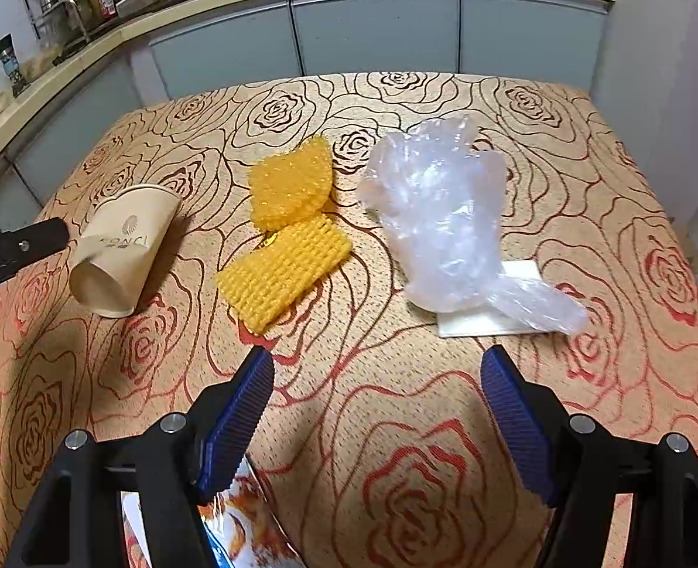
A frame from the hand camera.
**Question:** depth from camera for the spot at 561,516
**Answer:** 4.7 centimetres, roughly.

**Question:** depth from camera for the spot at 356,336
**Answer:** 18.6 centimetres, roughly.

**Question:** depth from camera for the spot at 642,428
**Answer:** 12.8 centimetres, roughly.

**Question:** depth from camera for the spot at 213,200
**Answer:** 26.7 centimetres, roughly.

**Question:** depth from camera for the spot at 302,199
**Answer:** 20.7 centimetres, roughly.

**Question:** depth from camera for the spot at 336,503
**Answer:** 14.0 centimetres, roughly.

